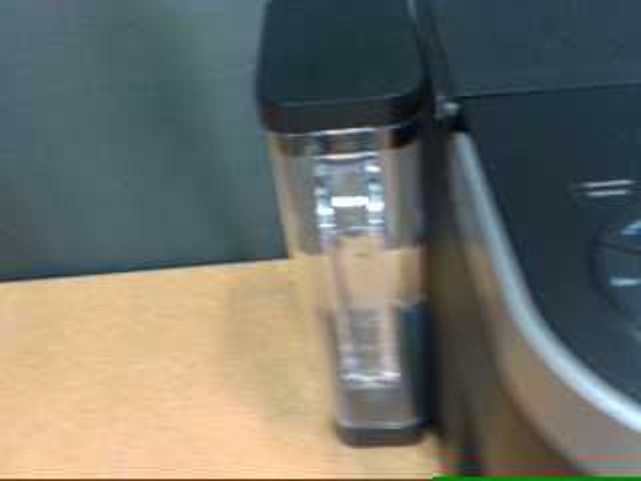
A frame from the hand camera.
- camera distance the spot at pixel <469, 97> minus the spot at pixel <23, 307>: -35.4 cm
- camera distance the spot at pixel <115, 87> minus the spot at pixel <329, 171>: 23.9 cm
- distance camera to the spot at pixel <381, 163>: 28.3 cm
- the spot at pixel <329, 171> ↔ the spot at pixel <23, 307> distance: 46.0 cm
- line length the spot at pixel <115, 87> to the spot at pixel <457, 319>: 37.2 cm
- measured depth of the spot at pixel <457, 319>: 28.2 cm
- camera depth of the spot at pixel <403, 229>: 31.7 cm
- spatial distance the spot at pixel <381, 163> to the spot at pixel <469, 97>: 5.0 cm
